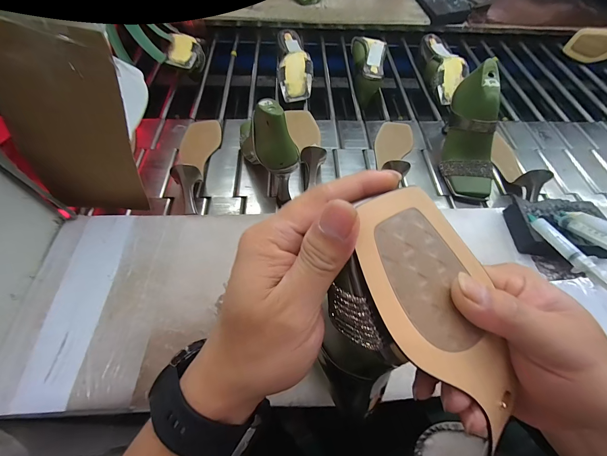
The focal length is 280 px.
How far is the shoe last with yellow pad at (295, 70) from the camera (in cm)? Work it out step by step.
Edge pixels: (295, 30), (295, 102)
True span: about 18.0 cm
Span in the image = 102 - 30 = 72 px
Distance = focal length * true span / span in the image = 280 * 18.0 / 72 = 70.0 cm
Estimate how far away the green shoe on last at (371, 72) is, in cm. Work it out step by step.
Edge pixels: (369, 37), (363, 108)
True span: about 17.9 cm
Span in the image = sqrt((369 - 363)^2 + (108 - 37)^2) = 71 px
Distance = focal length * true span / span in the image = 280 * 17.9 / 71 = 70.6 cm
